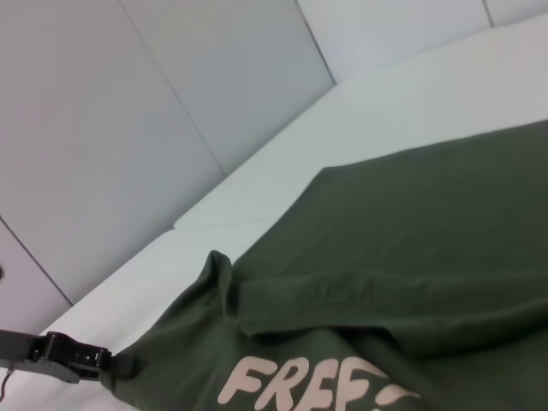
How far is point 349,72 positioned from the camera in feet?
4.13

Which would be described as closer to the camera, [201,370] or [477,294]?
[477,294]

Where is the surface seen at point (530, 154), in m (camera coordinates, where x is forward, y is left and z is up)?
(0.500, -0.240, 0.050)

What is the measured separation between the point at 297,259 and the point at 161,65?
58.8 centimetres

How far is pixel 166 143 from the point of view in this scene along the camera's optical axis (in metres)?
1.00

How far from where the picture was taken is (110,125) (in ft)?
3.03

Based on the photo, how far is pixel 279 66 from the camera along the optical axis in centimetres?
119.5

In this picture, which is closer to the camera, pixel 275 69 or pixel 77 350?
pixel 77 350

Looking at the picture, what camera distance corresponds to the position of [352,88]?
1.18 m

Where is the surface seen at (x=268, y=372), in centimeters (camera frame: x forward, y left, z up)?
(41.6, 0.9, -13.3)

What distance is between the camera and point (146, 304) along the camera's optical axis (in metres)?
0.70

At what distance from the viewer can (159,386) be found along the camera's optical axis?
48.7 centimetres

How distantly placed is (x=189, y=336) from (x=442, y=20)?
2.683 ft

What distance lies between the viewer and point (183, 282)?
70.1 centimetres

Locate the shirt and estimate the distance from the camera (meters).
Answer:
[428, 223], 0.488 meters

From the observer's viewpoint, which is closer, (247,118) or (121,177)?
(121,177)

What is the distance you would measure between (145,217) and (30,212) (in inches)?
7.83

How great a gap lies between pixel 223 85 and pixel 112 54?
0.24 metres
